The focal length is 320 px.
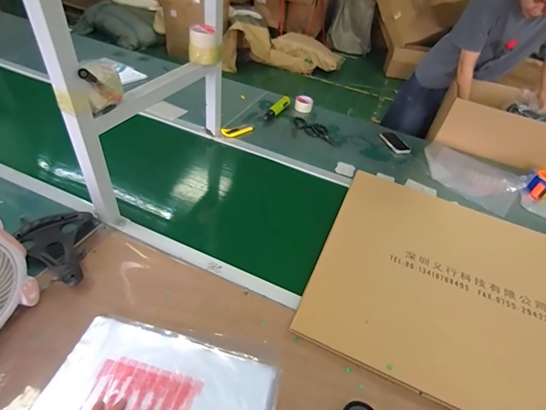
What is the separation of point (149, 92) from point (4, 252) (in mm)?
481

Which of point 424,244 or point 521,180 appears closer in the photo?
point 424,244

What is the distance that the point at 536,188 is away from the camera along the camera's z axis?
47.22 inches

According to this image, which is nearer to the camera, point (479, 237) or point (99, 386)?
point (99, 386)

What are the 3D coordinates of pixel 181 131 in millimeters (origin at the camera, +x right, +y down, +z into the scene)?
(-352, -282, 1244)

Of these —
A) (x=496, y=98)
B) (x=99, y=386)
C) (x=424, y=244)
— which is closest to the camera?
(x=99, y=386)

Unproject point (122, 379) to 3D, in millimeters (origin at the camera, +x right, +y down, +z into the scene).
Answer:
(-285, 329, 615)

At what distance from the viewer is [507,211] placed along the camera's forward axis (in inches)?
43.97

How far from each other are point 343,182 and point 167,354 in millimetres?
772

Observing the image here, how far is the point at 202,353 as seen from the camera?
2.145 ft

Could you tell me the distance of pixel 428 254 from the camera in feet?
3.051

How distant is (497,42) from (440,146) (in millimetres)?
440

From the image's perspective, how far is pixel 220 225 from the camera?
1.417 m

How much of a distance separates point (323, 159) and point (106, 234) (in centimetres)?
78.7

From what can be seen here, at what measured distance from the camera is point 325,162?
4.044 feet

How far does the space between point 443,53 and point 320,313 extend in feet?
4.340

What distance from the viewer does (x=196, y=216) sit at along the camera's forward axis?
1363 millimetres

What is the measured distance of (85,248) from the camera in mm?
817

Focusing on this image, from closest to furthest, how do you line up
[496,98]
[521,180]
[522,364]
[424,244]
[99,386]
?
[99,386] < [522,364] < [424,244] < [521,180] < [496,98]

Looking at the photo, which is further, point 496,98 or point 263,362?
point 496,98

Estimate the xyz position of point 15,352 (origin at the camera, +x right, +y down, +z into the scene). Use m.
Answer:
(-0.500, 0.287, 0.633)

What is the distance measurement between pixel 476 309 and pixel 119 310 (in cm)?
85.8

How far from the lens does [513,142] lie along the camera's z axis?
1.311m
